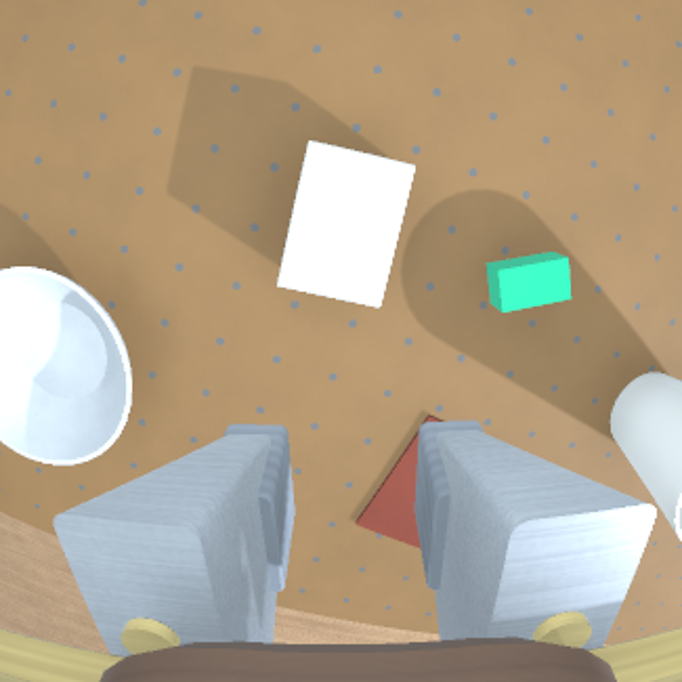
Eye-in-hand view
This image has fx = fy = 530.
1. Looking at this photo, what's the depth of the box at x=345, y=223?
25.1cm
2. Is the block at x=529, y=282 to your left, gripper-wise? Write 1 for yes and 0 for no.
0
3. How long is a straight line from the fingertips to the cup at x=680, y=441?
25.7cm
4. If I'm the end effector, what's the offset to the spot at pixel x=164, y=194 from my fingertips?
Left: 10.6cm, up: 2.9cm and forward: 21.9cm
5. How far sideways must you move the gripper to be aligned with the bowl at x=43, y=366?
Left: 20.0cm
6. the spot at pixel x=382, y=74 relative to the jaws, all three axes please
Right: 1.8cm, up: 9.4cm and forward: 22.9cm
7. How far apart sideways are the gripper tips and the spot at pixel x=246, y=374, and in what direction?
Left: 6.3cm
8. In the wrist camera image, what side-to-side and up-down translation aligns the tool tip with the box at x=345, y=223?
Left: 0.3cm and up: 1.6cm
